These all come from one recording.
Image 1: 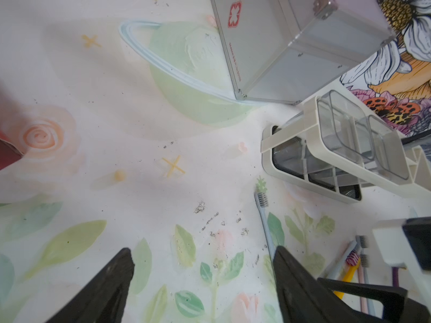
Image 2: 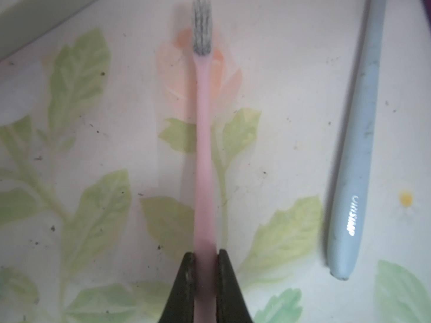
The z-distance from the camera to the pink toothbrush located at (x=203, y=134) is 10.3 cm.
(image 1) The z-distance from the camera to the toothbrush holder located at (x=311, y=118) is 23.1 cm.
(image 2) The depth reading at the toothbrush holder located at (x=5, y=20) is 8.3 cm.
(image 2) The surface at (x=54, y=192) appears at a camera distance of 10.2 cm.
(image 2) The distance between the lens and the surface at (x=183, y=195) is 10.7 cm.
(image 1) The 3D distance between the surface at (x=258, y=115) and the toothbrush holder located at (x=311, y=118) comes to 11.1 cm.
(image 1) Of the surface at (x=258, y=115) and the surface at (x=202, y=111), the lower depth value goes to the surface at (x=202, y=111).
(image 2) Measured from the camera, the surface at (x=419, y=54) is 11.0 cm away.
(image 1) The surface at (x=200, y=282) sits 20.6 cm from the camera.
